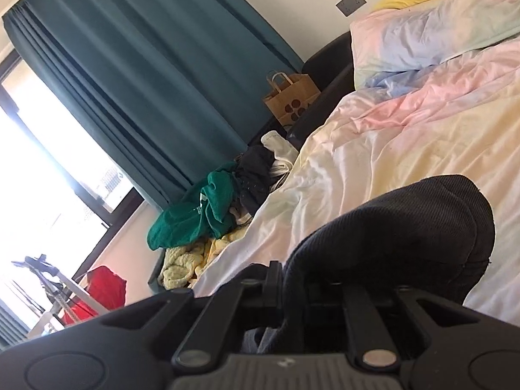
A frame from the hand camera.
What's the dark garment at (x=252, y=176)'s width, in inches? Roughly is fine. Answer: Probably around 7 inches.
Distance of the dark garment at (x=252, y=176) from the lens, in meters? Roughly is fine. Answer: Close to 1.40 meters.
